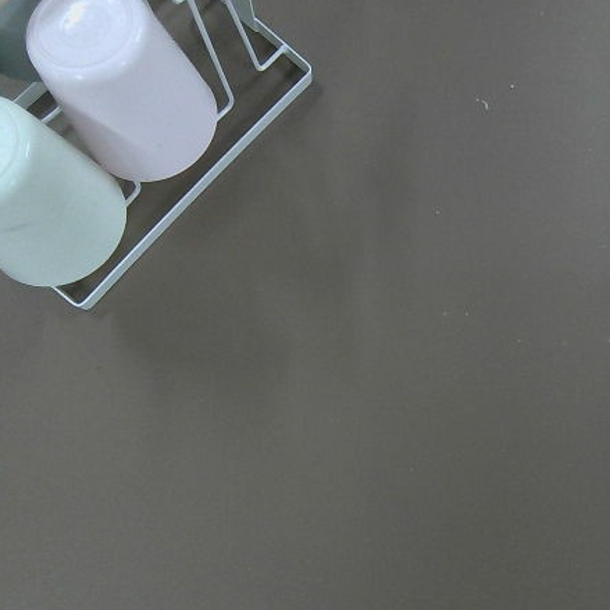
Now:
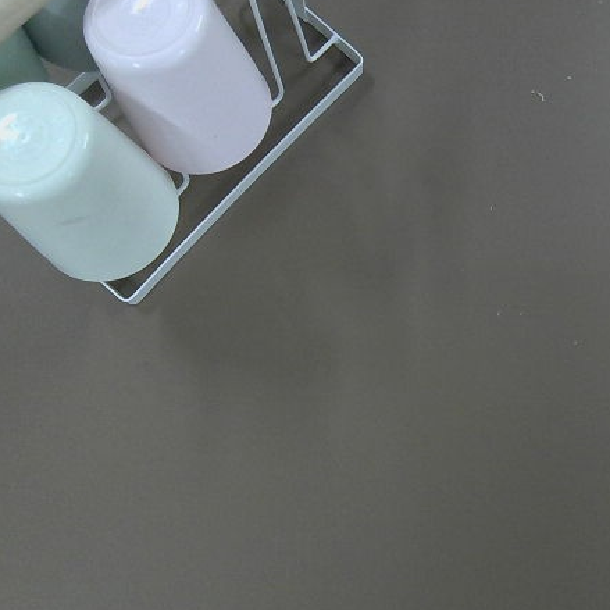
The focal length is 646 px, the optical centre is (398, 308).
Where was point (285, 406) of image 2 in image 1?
[237, 406]
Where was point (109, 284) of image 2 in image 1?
[60, 289]
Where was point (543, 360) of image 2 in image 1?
[489, 358]
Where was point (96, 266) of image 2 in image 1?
[44, 271]
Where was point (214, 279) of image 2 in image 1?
[167, 284]
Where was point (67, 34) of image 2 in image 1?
[13, 45]
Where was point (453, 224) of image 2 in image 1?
[401, 228]
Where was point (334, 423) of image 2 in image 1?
[285, 422]
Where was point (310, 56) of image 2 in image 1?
[260, 65]
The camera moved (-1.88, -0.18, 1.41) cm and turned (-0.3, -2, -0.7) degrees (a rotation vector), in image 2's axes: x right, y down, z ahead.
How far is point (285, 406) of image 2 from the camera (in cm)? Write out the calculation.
Same point in image 1: (237, 406)
Lens distortion: small
With the camera's turn undone = (237, 406) rotated by (0.3, 2, 0.7) degrees = (260, 400)
Disparity in x = 260 - 285 = -25 px
Pixels from centre = 260 - 398 = -138 px
Depth = (focal length × move right - pixels from centre × move ahead) / disparity = (646 × (-1.88) - (-138) × 1.41) / (-25) = (-1214.48 - (-194.58)) / (-25) = -1019.9 / (-25) = 40.8 cm
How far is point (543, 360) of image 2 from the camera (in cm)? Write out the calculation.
Same point in image 1: (489, 358)
Lens distortion: small
With the camera's turn undone = (489, 358) rotated by (0.3, 2, 0.7) degrees = (511, 356)
Disparity in x = 511 - 543 = -32 px
Pixels from centre = 511 - 398 = 113 px
Depth = (focal length × move right - pixels from centre × move ahead) / disparity = (646 × (-1.88) - 113 × 1.41) / (-32) = (-1214.48 - 159.33) / (-32) = -1373.81 / (-32) = 42.9 cm
